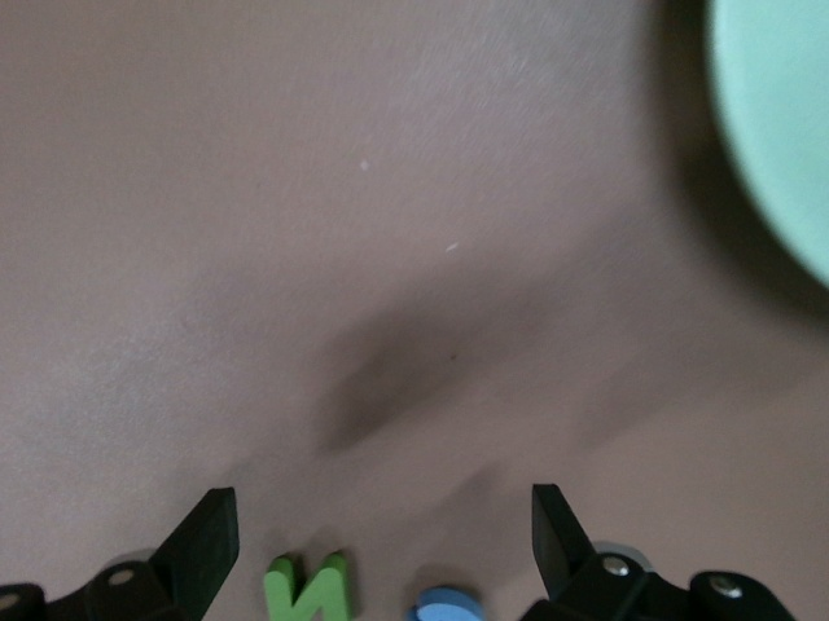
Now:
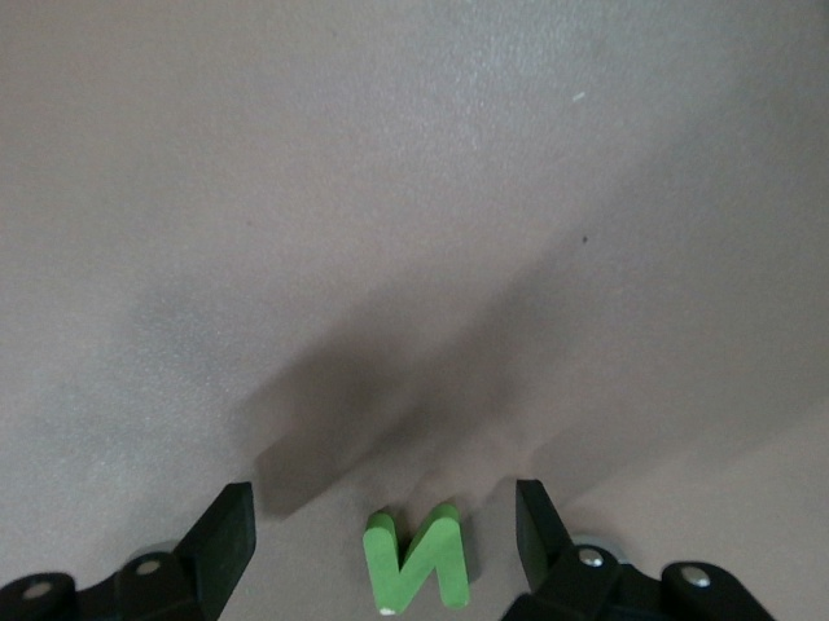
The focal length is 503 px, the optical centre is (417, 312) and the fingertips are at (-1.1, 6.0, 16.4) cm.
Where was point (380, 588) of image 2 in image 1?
[275, 617]
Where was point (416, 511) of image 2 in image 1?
[311, 559]
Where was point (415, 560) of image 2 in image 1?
[304, 600]
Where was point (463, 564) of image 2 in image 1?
[344, 606]
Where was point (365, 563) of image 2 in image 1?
[265, 598]
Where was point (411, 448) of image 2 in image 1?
[309, 508]
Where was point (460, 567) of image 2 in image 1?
[341, 608]
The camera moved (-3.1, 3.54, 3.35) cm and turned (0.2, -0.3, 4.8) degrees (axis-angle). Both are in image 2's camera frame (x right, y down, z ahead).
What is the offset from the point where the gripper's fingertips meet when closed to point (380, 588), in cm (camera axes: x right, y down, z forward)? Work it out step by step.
In image 1: (275, 617)
Lens distortion: small
With the camera's turn undone = (275, 617) rotated by (-0.2, 0.3, -4.8) degrees = (304, 630)
Shift in x = 304 − 380 = -76 px
Pixels from centre = 304 − 417 = -113 px
Depth = (focal length × move right − pixels from centre × move ahead) ÷ shift = (503 × (-3.1) − (-113) × 3.35) ÷ (-76) = (-1559.3 − (-378.55)) ÷ (-76) = -1180.75 ÷ (-76) = 15.5 cm
Right of the camera = (x − centre x) × depth ÷ focal length = (380 − 417) × 15.5 ÷ 503 = -1.1 cm
Down from the camera = (y − centre y) × depth ÷ focal length = (588 − 312) × 15.5 ÷ 503 = 8.5 cm
Offset = (right, down, depth) − fingertips = (-1.1, 8.5, 15.5) − (-1.1, 6.0, 16.4) = (0.0, 2.5, -0.9) cm
Between the fingers? no
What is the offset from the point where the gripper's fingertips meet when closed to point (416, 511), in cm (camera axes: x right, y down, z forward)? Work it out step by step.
In image 1: (311, 559)
Lens distortion: small
With the camera's turn undone = (311, 559) rotated by (-0.2, 0.3, -4.8) degrees = (335, 569)
Shift in x = 335 − 416 = -81 px
Pixels from centre = 335 − 417 = -82 px
Depth = (focal length × move right − pixels from centre × move ahead) ÷ shift = (503 × (-3.1) − (-82) × 3.35) ÷ (-81) = (-1559.3 − (-274.7)) ÷ (-81) = -1284.6 ÷ (-81) = 15.9 cm
Right of the camera = (x − centre x) × depth ÷ focal length = (416 − 417) × 15.9 ÷ 503 = 0.0 cm
Down from the camera = (y − centre y) × depth ÷ focal length = (511 − 312) × 15.9 ÷ 503 = 6.3 cm
Offset = (right, down, depth) − fingertips = (0.0, 6.3, 15.9) − (-1.1, 6.0, 16.4) = (1.1, 0.3, -0.5) cm
Between the fingers? yes
